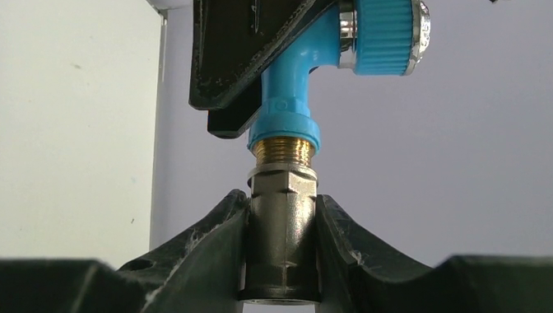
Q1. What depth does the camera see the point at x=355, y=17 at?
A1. 5.6 in

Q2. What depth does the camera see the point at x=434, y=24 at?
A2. 30.6 in

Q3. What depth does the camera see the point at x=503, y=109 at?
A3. 27.6 in

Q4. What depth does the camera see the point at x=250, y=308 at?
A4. 30.7 in

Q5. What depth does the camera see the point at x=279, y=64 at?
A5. 5.5 in

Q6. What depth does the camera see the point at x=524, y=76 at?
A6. 27.7 in

